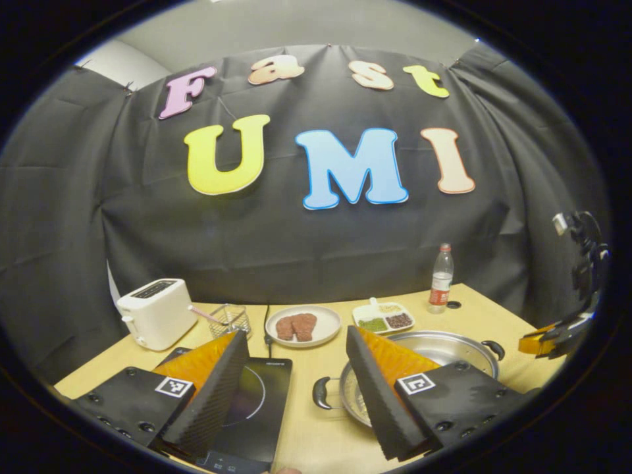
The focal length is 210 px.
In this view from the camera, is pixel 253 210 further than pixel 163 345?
Yes

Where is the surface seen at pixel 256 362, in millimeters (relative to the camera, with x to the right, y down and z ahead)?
(-116, 298, 353)

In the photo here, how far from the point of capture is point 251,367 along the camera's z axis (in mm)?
334

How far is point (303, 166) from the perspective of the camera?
71.5 cm

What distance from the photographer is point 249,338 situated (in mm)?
522

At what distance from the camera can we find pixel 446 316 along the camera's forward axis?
52.2 cm

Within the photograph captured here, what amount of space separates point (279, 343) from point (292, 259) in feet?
1.128

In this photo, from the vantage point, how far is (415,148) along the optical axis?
716mm

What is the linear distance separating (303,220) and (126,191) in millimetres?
839

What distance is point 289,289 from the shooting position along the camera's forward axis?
755mm

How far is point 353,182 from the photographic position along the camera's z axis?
0.729 metres

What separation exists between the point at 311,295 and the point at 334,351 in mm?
318

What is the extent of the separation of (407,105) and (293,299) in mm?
1064

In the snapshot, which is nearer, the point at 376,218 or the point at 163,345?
the point at 163,345

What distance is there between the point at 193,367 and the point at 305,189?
701 mm

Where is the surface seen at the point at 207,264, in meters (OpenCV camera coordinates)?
(-0.415, 0.123, 0.728)

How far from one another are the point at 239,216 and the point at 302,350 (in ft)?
1.788

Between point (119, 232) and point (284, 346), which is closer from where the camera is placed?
point (284, 346)

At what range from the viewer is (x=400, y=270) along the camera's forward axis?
74.9 centimetres

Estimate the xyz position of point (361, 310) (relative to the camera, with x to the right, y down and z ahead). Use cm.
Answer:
(15.0, 26.5, 62.9)

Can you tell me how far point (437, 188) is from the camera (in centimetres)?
72.5
